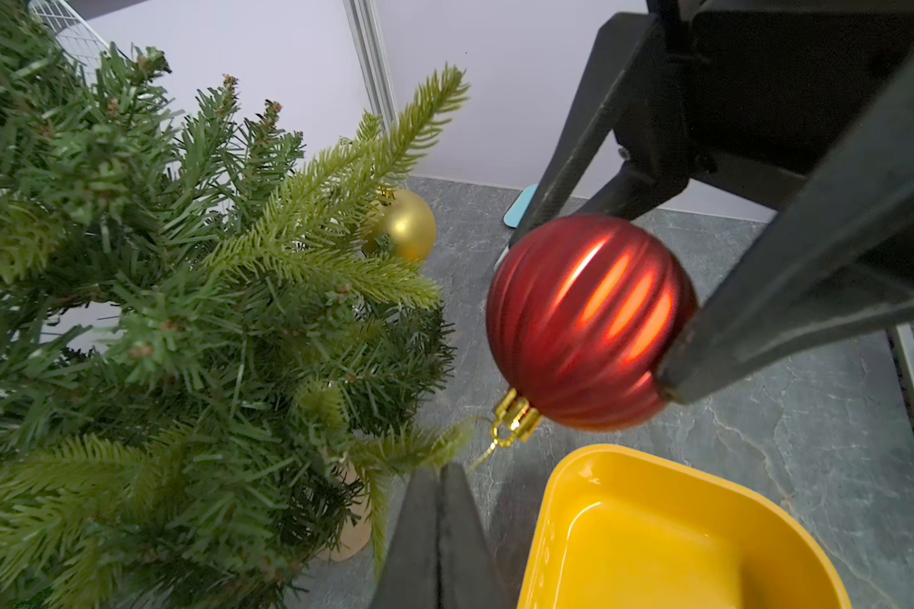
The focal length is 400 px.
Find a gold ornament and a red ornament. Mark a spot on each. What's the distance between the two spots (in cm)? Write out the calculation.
Gold ornament: pixel (406, 220), depth: about 28.0 cm
Red ornament: pixel (591, 299), depth: about 9.2 cm
Difference across the image: about 6.4 cm
Depth difference = 28.0 - 9.2 = 18.8 cm
Straight-line distance = sqrt(difference across the image^2 + depth difference^2) = sqrt(6.4^2 + 18.8^2) = 19.9 cm
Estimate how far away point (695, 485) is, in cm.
27.5
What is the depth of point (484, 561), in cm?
6.6
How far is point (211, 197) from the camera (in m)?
0.192
